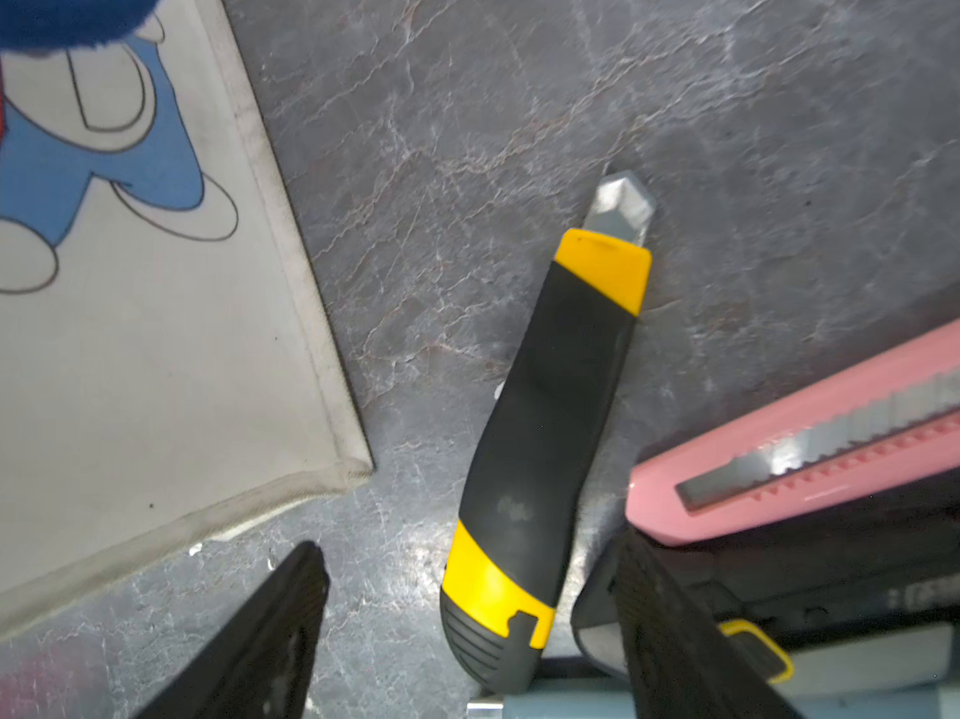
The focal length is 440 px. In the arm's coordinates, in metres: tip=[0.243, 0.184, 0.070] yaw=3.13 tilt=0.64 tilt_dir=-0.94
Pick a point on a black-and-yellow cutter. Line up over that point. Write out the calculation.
Black-and-yellow cutter: at (546, 423)
Spot straight below the gripper: (525, 497)
Offset right in the image ≈ 0.006 m
Offset up in the image ≈ 0.021 m
Image right, in the arm's axes = (cos(yaw), sin(yaw)) = (cos(3.13), sin(3.13)) = (-1.000, 0.012)
Image up, in the arm's axes = (-sin(yaw), cos(yaw)) = (-0.012, -1.000)
Move = offset right × image right + offset up × image up = 0.006 × (-1.000, 0.012) + 0.021 × (-0.012, -1.000) = (-0.006, -0.021) m
Goal = tip + move = (0.243, 0.184) + (-0.006, -0.021) = (0.237, 0.163) m
Length of the move = √((-0.006)² + (-0.021)²) = 0.022 m
Lined up already (within 0.02 m)? 0.022 ≥ 0.02, so no
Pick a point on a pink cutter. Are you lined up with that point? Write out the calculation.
Pink cutter: at (839, 483)
Spot straight below the gripper: (525, 497)
Offset right in the image ≈ 0.083 m
Offset up in the image ≈ 0.011 m
Image right, in the arm's axes = (cos(yaw), sin(yaw)) = (cos(3.13), sin(3.13)) = (-1.000, 0.012)
Image up, in the arm's axes = (-sin(yaw), cos(yaw)) = (-0.012, -1.000)
Move = offset right × image right + offset up × image up = 0.083 × (-1.000, 0.012) + 0.011 × (-0.012, -1.000) = (-0.083, -0.010) m
Goal = tip + move = (0.243, 0.184) + (-0.083, -0.010) = (0.160, 0.174) m
Length of the move = √((-0.083)² + (-0.010)²) = 0.084 m
Lined up (within 0.02 m)? 0.084 ≥ 0.02, so no
